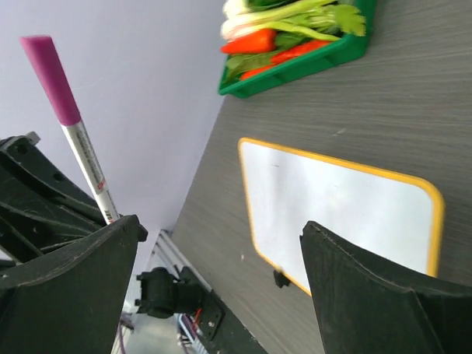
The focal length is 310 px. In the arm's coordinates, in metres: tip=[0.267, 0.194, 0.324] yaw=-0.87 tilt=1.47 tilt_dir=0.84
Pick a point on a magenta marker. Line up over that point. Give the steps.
Magenta marker: at (40, 50)
Spot straight below the gripper: (457, 296)
Error right in the image ≈ 0.001 m
Error up in the image ≈ 0.052 m
Image right, in the arm's axes = (cos(yaw), sin(yaw)) = (cos(-0.87), sin(-0.87)) = (0.645, -0.764)
Image up, in the arm's axes = (-sin(yaw), cos(yaw)) = (0.764, 0.645)
Move = error right · image right + error up · image up = 0.001 · (0.645, -0.764) + 0.052 · (0.764, 0.645) = (0.040, 0.033) m
New position = tip + move = (0.267, 0.194) + (0.040, 0.033) = (0.307, 0.227) m
Length of the move = √(0.040² + 0.033²) = 0.052 m
Lined up to begin with (within 0.02 m)? 0.052 ≥ 0.02, so no
